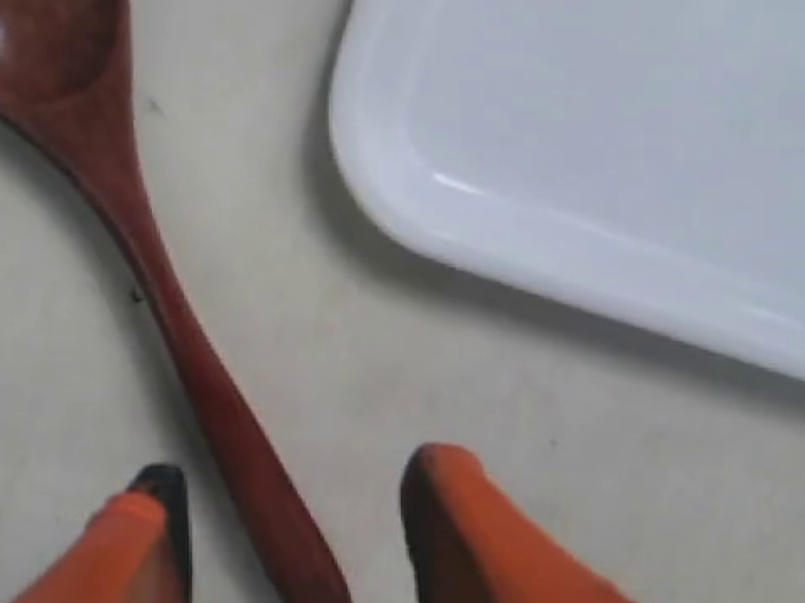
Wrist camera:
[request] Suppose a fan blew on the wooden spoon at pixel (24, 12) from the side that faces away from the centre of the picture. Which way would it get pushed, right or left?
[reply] right
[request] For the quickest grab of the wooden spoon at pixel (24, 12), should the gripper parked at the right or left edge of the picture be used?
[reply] left
